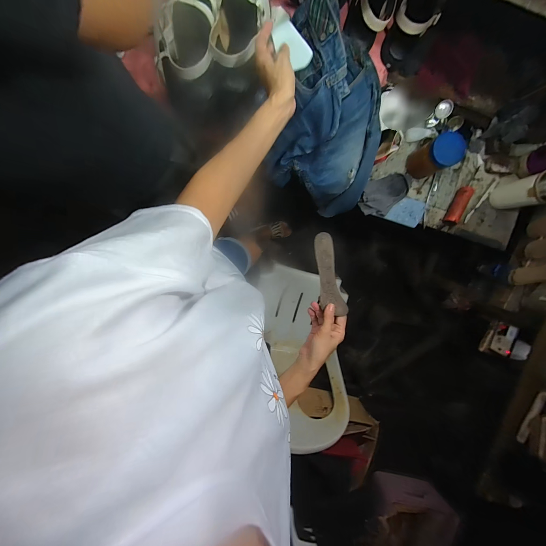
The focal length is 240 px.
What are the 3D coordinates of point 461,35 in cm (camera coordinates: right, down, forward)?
(45.8, -57.7, 59.0)

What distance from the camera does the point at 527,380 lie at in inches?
27.46

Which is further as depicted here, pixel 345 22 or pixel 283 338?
pixel 283 338

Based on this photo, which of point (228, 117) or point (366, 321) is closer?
point (228, 117)

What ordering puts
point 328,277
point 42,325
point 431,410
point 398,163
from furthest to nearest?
point 431,410 → point 398,163 → point 328,277 → point 42,325

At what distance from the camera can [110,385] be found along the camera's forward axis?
0.319 feet

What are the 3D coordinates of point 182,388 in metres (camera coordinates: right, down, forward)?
(-0.047, 0.061, 0.127)

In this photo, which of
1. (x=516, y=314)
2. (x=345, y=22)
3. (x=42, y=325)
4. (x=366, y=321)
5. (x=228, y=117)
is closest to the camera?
(x=42, y=325)

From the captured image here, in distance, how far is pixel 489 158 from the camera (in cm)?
72.5

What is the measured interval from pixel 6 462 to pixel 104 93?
0.439 meters

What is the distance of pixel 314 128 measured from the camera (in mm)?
544

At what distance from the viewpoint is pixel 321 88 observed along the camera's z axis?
0.494 metres

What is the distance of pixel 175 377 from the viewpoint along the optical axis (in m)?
0.125

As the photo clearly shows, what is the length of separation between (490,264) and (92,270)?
1101 mm

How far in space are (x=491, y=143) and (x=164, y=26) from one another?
0.888 m

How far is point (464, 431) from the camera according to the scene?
102.9 cm

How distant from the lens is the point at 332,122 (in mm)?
527

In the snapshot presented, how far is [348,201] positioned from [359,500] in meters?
1.014

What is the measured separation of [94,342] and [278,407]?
0.678 ft

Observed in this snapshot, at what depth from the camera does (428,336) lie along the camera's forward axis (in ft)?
3.994

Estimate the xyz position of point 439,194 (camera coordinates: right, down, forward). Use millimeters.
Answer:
(499, -236, 728)

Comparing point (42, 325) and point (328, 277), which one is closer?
point (42, 325)

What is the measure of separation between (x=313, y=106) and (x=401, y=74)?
12.89 inches
